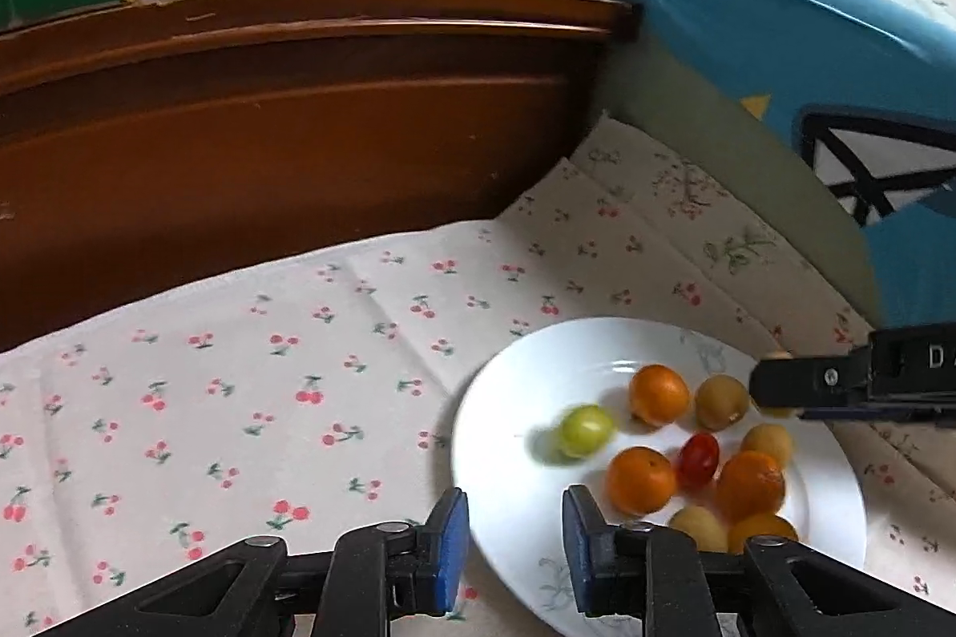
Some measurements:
Sweeping your eyes across from the left edge, would the teal-blue cloth at (837,84) be seen after or before the midpoint? Answer: after
After a horizontal flip (left swapped with right), which half of the image would the part of the dark wooden cabinet at (236,123) be in, left or right? Answer: right
